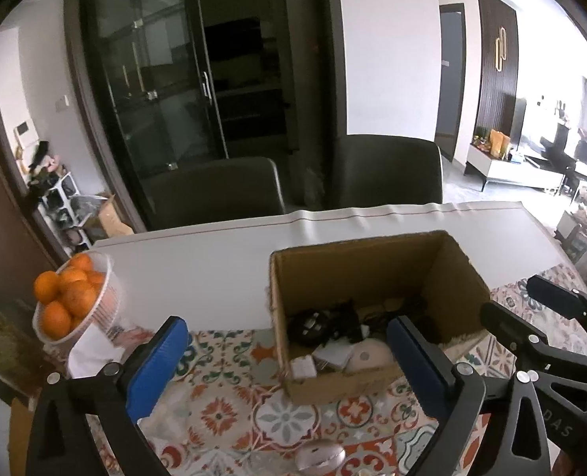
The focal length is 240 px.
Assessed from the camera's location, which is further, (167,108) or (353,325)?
(167,108)

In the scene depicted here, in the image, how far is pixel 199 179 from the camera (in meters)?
0.601

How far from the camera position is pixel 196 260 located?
1.628 ft

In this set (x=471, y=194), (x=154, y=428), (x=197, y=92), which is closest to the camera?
(x=154, y=428)

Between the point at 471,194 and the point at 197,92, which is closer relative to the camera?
the point at 197,92

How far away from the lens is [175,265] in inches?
19.22

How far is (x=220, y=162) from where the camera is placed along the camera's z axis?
0.599 m

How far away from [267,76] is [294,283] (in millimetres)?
1761

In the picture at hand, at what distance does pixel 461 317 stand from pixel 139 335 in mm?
471

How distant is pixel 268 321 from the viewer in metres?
0.376

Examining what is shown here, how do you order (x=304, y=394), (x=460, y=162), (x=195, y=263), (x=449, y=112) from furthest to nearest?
1. (x=449, y=112)
2. (x=460, y=162)
3. (x=195, y=263)
4. (x=304, y=394)

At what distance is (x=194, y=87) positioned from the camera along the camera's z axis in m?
1.100

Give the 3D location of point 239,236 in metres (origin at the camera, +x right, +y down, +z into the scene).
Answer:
(-0.123, -0.004, 0.545)

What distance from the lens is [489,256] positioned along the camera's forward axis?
1.410 ft

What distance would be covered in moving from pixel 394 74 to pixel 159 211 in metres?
1.316

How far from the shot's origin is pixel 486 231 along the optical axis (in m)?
0.492

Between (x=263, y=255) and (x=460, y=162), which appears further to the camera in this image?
(x=460, y=162)

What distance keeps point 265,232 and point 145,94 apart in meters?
1.288

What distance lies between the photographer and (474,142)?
1.944m

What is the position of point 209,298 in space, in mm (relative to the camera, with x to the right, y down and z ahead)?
(-154, 110, 419)

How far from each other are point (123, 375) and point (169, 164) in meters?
1.636

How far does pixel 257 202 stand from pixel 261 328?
34.4 centimetres

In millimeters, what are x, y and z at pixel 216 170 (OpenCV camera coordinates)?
(-198, -178, 594)
